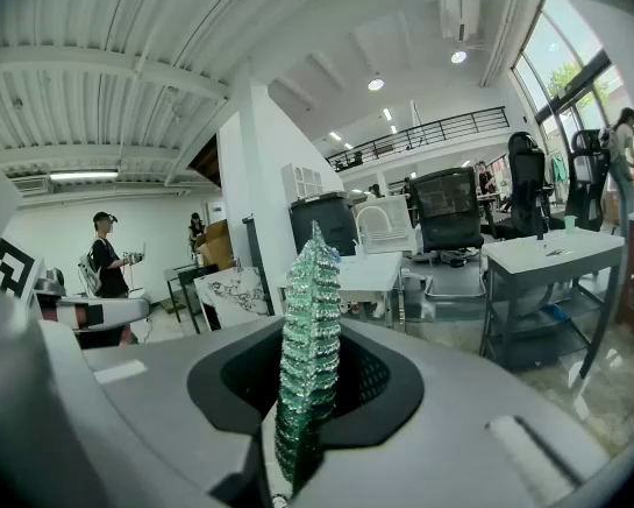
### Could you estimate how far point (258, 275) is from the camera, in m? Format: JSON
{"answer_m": 1.561}

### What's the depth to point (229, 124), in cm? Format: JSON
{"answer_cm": 187.8}

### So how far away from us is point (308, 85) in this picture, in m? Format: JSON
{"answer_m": 3.976}

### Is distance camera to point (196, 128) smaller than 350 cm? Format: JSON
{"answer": true}

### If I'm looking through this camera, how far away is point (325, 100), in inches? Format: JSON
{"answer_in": 183.4}

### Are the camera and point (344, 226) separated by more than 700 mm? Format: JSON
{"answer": true}

